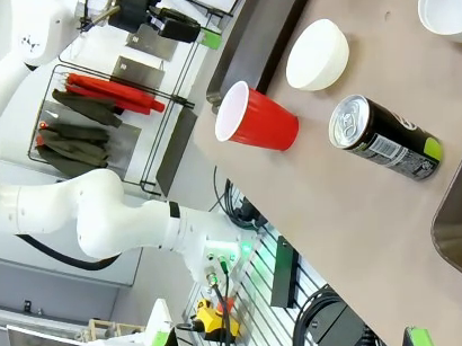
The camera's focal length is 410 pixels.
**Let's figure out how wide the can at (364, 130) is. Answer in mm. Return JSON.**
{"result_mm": 48}

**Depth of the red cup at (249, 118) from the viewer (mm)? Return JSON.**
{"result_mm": 563}

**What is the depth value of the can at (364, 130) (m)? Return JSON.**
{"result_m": 0.338}

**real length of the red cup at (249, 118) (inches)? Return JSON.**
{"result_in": 4.8}

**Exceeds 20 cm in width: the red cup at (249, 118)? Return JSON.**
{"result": false}

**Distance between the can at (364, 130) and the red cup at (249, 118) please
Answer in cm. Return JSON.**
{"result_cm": 26.3}

